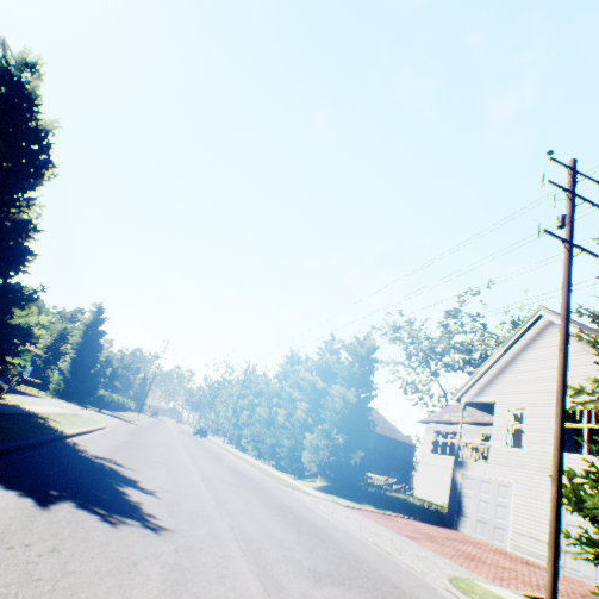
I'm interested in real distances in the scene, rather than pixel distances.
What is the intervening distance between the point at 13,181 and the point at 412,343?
41.1 metres

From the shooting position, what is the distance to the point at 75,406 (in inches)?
1131

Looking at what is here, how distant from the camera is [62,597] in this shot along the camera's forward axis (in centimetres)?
280

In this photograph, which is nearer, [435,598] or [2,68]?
[435,598]

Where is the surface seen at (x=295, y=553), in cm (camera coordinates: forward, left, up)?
(658, 9, -451)

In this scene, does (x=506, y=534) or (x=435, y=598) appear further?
(x=506, y=534)

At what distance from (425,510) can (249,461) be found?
534 inches

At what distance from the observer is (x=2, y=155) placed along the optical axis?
14634 mm

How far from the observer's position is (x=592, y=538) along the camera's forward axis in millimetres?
9391

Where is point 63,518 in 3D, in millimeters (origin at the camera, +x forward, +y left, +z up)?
(4464, 2976, -2770)

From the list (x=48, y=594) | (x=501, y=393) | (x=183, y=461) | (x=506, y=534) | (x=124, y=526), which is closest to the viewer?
(x=48, y=594)

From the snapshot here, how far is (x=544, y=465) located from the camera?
16.9 m

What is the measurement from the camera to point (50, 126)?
55.0ft

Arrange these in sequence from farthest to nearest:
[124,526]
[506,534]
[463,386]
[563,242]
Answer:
1. [463,386]
2. [506,534]
3. [563,242]
4. [124,526]

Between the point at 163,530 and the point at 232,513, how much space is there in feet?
10.1

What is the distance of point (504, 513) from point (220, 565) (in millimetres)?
17739

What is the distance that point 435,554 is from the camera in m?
12.3

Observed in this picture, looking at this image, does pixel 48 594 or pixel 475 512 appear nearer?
pixel 48 594

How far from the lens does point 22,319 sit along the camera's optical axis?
15.8 metres

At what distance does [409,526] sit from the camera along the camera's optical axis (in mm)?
17052

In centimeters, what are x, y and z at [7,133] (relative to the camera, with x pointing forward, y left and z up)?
(1560, 1250, 701)

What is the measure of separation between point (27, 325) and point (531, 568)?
22.1 metres

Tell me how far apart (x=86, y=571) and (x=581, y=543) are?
11306 millimetres
